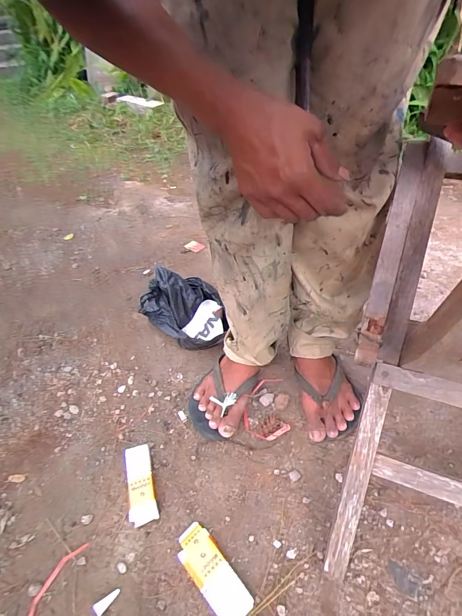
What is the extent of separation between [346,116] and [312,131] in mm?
91

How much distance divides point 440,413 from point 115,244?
108.0 cm

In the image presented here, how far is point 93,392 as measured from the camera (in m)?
0.767

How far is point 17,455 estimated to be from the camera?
2.207ft

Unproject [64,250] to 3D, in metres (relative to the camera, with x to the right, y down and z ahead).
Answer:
(-0.602, -0.206, 1.299)

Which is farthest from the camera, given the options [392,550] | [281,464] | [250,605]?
[281,464]

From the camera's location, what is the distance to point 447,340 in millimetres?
305

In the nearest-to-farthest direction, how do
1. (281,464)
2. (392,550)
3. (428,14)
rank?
(428,14) → (392,550) → (281,464)

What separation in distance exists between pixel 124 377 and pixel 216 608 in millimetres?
450

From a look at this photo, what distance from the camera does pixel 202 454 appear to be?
2.153ft

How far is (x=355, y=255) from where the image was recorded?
0.556 metres

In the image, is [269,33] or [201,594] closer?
[269,33]

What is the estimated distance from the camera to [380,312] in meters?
0.486

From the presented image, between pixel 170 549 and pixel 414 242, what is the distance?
581 millimetres

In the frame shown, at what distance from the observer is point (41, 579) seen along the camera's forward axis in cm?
52.5

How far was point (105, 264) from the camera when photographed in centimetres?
115.1

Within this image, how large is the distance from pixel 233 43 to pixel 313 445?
2.030 ft

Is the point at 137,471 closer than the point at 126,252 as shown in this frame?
Yes

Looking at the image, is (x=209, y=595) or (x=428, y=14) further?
(x=209, y=595)

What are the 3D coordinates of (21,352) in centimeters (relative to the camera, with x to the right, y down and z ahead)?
(-50.9, 10.9, 87.3)

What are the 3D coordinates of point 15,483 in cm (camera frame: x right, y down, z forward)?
(-37.7, 30.7, 63.0)

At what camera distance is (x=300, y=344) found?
0.695m

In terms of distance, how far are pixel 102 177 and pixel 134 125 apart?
79.5cm
